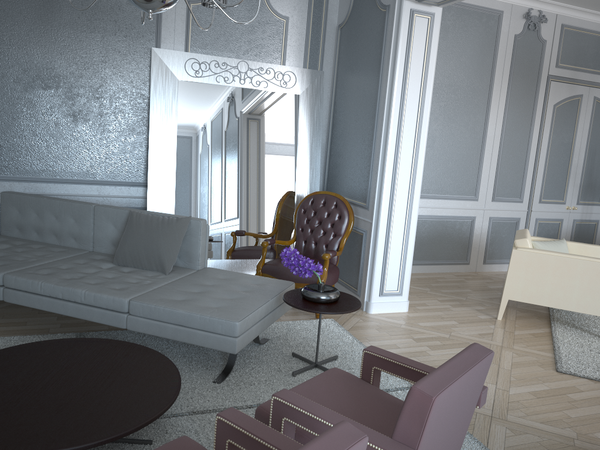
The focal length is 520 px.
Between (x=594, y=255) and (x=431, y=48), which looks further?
(x=594, y=255)

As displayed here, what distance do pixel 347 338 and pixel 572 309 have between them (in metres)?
1.71

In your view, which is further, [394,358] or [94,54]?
[94,54]

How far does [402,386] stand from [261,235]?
6.37 feet

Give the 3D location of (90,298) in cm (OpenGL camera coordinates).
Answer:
(-105, -42, -261)

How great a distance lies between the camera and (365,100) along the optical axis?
3895 mm

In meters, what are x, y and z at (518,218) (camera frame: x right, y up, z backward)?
(2.30, -0.02, -5.48)

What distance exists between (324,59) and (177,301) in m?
2.65

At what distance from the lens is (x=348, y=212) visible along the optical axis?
3.89 m

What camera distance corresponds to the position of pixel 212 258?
13.5ft

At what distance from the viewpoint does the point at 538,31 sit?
203 inches

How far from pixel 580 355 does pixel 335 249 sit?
1.74 metres

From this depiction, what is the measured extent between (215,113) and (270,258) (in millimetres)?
1250

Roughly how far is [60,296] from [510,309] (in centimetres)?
331

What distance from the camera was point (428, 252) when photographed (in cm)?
514

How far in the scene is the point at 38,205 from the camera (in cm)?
354

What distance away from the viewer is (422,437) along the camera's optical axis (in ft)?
4.27

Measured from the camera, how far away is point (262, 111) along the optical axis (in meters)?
4.20

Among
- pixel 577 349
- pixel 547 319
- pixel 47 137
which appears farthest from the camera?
pixel 547 319

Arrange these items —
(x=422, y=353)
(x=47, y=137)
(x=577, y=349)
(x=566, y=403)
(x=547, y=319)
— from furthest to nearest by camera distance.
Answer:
(x=547, y=319)
(x=47, y=137)
(x=577, y=349)
(x=422, y=353)
(x=566, y=403)

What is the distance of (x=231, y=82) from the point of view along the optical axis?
408 centimetres

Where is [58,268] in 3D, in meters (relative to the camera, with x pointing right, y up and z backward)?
(-1.38, -0.30, -2.97)

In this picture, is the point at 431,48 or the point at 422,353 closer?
the point at 422,353
